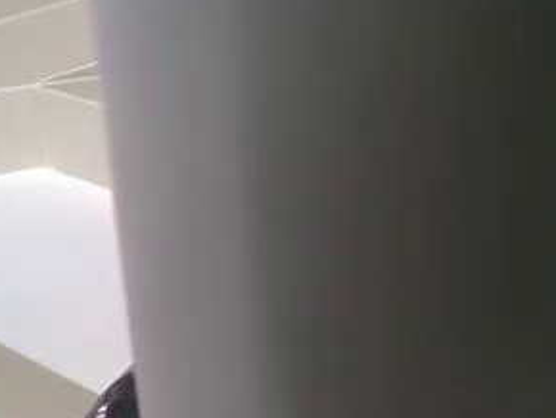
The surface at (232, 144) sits 48 mm from the camera.
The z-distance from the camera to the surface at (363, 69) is 44 mm.
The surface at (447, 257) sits 47 mm from the camera.
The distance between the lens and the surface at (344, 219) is 47 mm.
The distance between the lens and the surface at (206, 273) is 53 mm.
